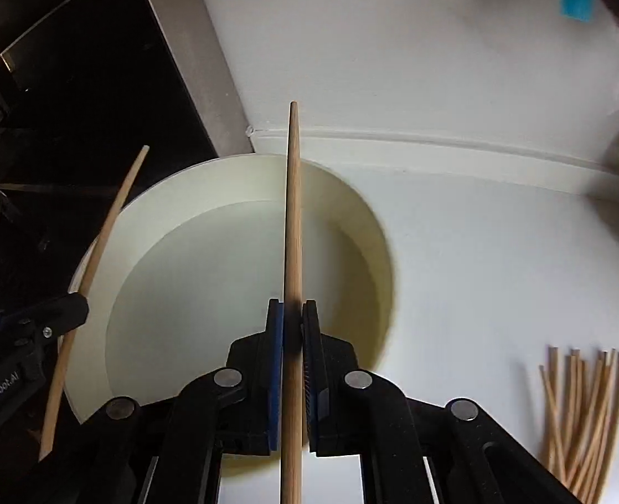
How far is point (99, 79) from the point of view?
28.5cm

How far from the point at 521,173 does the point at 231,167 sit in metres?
0.321

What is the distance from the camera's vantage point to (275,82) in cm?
34.7

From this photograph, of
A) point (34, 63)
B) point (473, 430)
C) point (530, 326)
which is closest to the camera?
point (473, 430)

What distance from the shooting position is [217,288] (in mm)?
302

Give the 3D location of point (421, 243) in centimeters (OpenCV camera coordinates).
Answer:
(10.9, -0.7, 32.1)

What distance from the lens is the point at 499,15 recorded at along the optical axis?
8.33 inches

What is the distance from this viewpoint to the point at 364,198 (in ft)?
0.833

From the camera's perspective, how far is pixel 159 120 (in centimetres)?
32.2

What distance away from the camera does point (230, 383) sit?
0.239 feet

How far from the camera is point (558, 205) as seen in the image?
311 mm

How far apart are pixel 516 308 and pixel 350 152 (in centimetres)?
25.0

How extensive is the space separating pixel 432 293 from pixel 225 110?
0.289m

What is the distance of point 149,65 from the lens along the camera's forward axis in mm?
262

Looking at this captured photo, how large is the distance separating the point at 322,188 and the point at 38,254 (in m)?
0.356

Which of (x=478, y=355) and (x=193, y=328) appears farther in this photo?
(x=193, y=328)

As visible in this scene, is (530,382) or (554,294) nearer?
(530,382)

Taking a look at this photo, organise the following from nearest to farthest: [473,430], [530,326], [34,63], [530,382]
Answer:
1. [473,430]
2. [530,382]
3. [530,326]
4. [34,63]

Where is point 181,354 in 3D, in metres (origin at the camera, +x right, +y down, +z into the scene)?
(-0.108, 0.089, 0.269)

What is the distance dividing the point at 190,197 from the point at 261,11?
209 millimetres

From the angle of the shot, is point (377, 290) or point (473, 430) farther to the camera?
point (377, 290)

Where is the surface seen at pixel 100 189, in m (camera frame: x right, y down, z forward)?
(-0.338, -0.098, 0.472)

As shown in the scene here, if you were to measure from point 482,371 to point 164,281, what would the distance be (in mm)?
302
